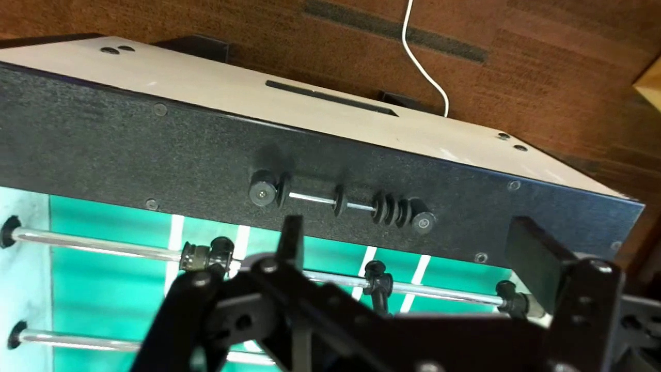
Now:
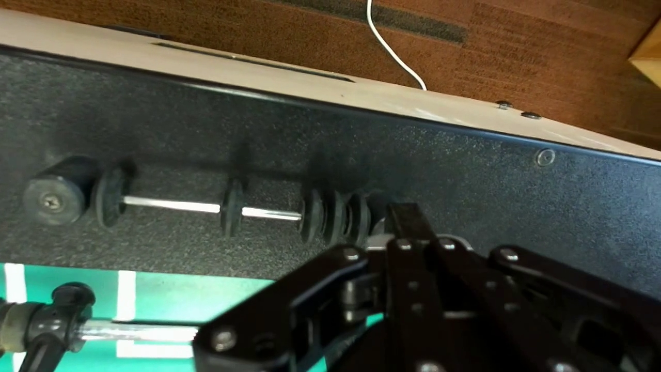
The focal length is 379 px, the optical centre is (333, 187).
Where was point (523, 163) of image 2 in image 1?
[501, 187]
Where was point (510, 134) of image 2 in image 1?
[495, 170]
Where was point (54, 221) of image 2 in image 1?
[261, 204]
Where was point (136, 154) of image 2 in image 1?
[291, 170]
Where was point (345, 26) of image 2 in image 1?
[382, 42]
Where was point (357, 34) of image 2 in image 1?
[392, 50]
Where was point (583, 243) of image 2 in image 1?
hidden
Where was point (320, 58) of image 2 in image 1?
[358, 69]
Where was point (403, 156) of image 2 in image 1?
[431, 179]
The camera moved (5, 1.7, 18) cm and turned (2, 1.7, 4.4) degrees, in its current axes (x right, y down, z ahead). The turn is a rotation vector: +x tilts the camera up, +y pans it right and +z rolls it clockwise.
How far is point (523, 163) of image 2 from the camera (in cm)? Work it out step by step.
In image 1: (501, 187)
Lens distortion: small
With the camera's turn undone = (501, 187) rotated by (-2, -1.7, -4.4) degrees = (488, 188)
Disparity in x = 488 − 523 = -35 px
Pixels from centre = 488 − 333 = 155 px
Depth = (focal length × move right − pixels from centre × move ahead) ÷ disparity = (379 × 5 − 155 × 18) ÷ (-35) = (1895 − 2790) ÷ (-35) = -895 ÷ (-35) = 25.6 cm
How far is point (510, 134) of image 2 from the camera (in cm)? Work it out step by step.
In image 1: (495, 170)
Lens distortion: small
With the camera's turn undone = (495, 170) rotated by (-2, -1.7, -4.4) degrees = (480, 172)
Disparity in y = 172 − 134 = 38 px
Pixels from centre = 172 − 187 = -15 px
Depth = (focal length × move down − pixels from centre × move ahead) ÷ disparity = (379 × 1.7 − (-15) × 18) ÷ 38 = (644.3 − (-270)) ÷ 38 = 914.3 ÷ 38 = 24.1 cm
